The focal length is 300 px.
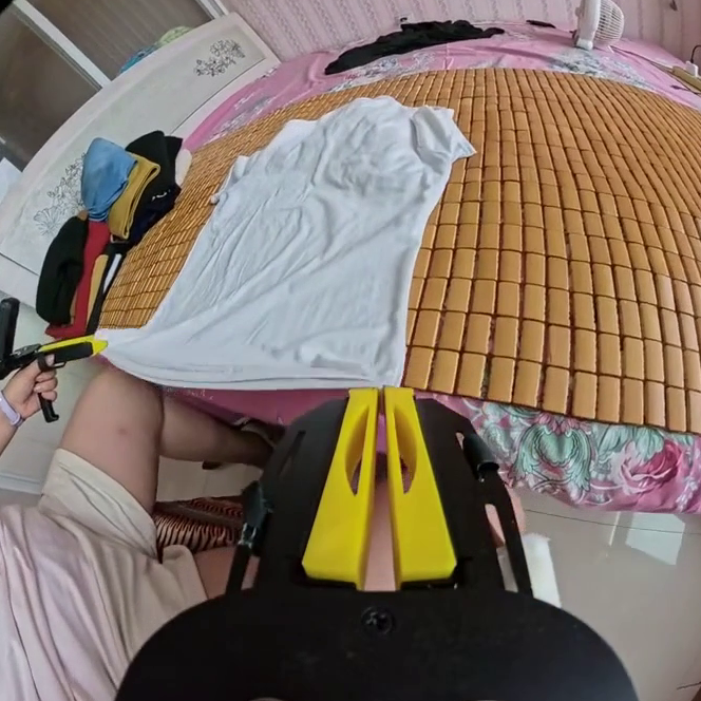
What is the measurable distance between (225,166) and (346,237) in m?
0.654

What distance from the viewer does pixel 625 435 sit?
0.184 meters

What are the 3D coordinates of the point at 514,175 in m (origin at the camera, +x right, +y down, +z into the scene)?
(0.220, -0.253, 0.340)

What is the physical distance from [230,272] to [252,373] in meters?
0.214

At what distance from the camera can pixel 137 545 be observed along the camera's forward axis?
1.034 feet

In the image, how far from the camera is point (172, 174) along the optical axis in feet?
2.624

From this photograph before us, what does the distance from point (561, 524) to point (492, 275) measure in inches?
29.03

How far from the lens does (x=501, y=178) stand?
1.138 feet

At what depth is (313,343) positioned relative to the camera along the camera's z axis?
0.347 metres

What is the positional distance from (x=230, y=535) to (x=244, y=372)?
0.214 metres

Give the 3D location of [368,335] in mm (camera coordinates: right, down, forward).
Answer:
(20, -16, 319)

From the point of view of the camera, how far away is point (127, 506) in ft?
1.146

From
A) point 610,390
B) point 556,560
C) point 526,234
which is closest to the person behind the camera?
point 610,390

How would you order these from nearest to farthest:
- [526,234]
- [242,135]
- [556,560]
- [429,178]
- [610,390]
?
[610,390]
[526,234]
[429,178]
[556,560]
[242,135]

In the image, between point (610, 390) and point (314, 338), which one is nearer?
point (610, 390)

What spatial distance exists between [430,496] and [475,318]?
0.248 m

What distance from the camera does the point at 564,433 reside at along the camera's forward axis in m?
0.212

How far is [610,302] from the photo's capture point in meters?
0.228

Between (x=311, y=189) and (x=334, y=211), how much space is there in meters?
0.103

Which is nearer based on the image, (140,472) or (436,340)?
(436,340)

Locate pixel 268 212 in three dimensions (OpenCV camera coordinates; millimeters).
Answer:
(-153, -255, 515)

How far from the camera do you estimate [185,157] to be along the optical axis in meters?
0.908
